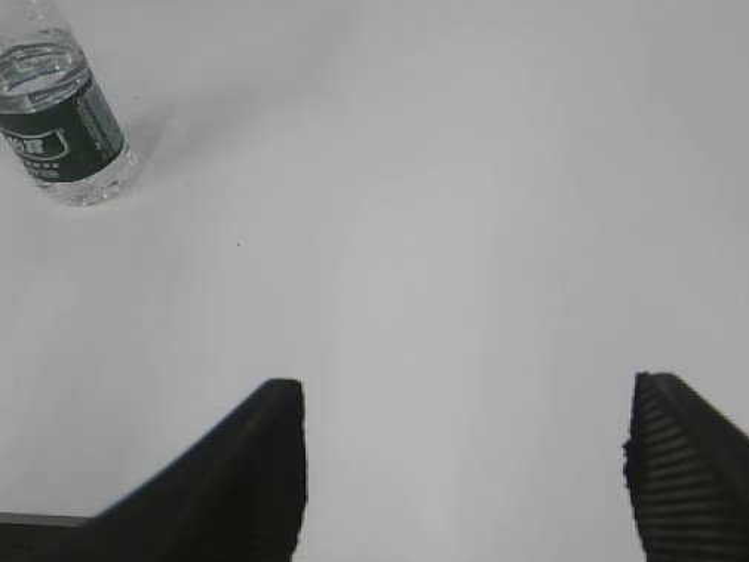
For the fingertips to be even with the bottle at 61,128, the arm must advance 11.6 in.
